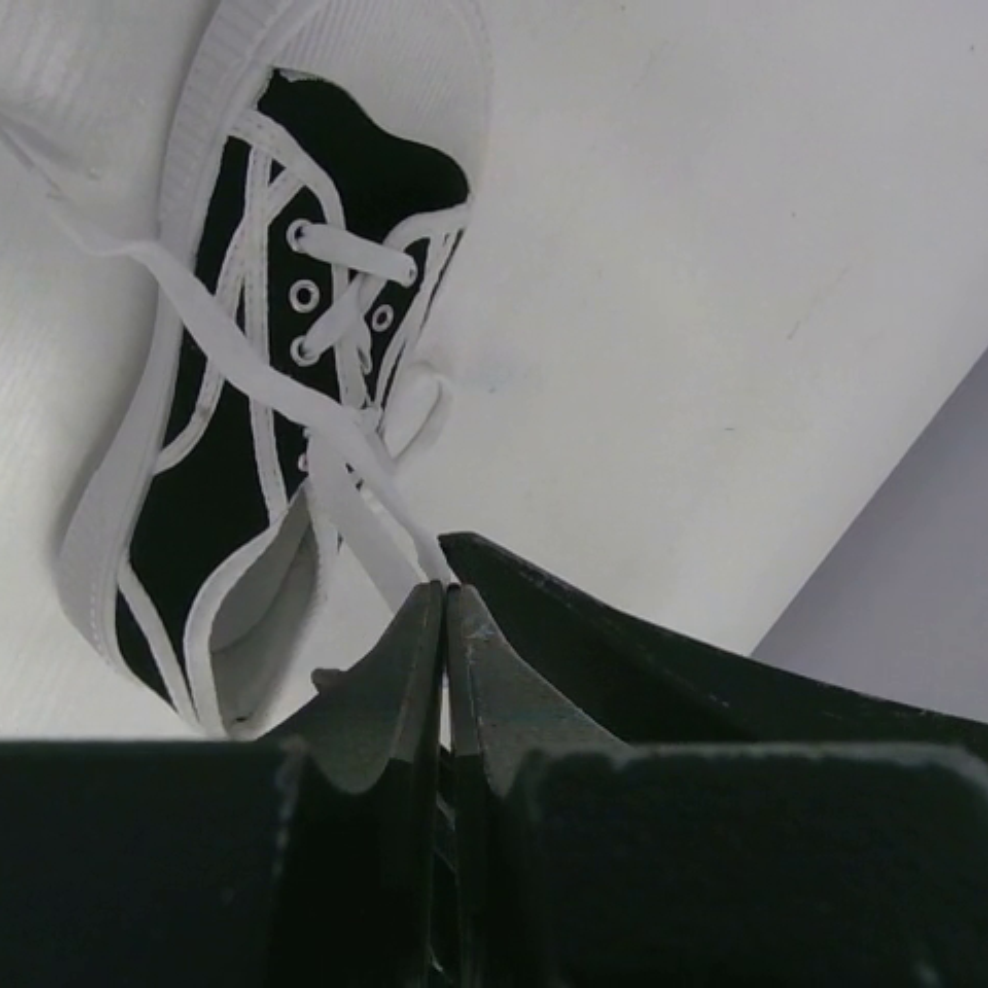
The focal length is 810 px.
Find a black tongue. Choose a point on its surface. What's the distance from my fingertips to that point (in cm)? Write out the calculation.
Where the fingertips would meet: pixel (442, 599), depth ≈ 14.9 cm
Black tongue: pixel (390, 180), depth ≈ 23.2 cm
Forward = object depth - fingertip depth = 23.2 - 14.9 = 8.3 cm
Right of the fingertips ≈ -1.6 cm
Down from the fingertips ≈ -11.1 cm
Straight-line distance = √(forward² + right² + down²) = √(8.3² + (-1.6)² + (-11.1)²) = 14.0 cm
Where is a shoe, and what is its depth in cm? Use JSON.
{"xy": [326, 149], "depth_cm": 21.5}
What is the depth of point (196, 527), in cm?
23.3
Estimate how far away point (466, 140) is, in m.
0.242
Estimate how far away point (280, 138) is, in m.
0.205
